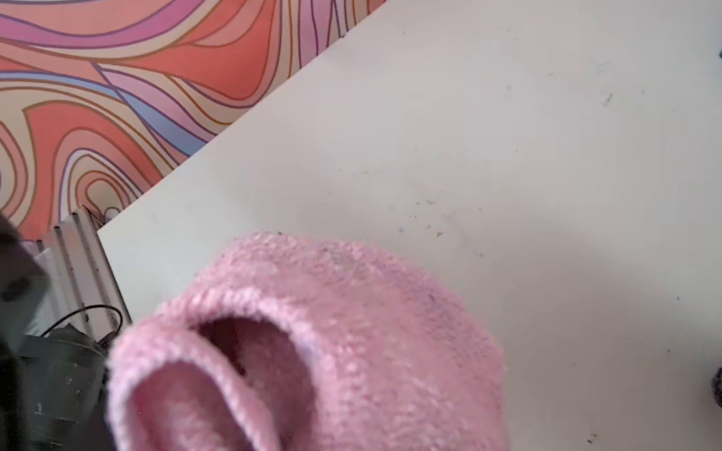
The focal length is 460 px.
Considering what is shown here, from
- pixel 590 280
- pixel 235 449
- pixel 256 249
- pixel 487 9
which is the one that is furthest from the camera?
pixel 487 9

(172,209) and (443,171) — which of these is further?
(172,209)

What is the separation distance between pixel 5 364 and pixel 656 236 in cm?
44.1

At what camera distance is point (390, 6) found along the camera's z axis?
2.140 feet

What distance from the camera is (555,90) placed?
0.513 meters

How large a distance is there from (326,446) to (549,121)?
0.469m

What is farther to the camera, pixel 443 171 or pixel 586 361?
pixel 443 171

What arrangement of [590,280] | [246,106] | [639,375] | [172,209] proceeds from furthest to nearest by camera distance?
1. [246,106]
2. [172,209]
3. [590,280]
4. [639,375]

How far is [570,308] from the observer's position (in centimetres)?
39.2

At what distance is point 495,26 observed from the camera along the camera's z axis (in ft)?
1.918

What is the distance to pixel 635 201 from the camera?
43.1 cm

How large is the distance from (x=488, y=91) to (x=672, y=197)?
0.626 feet

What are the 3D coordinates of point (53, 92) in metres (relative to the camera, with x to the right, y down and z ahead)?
(-0.359, -0.145, 0.484)

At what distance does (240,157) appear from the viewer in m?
0.562

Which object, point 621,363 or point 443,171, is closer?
point 621,363

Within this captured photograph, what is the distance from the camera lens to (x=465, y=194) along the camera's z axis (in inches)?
18.36

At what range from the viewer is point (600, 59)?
0.522 m

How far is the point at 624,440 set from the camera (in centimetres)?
33.9

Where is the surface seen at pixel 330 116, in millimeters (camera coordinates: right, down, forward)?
(-42, -123, 566)

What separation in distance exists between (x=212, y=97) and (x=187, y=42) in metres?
0.080

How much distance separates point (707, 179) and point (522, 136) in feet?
0.461

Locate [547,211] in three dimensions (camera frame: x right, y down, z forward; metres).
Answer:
(0.155, -0.010, 0.442)

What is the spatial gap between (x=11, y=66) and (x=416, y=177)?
1.472 ft
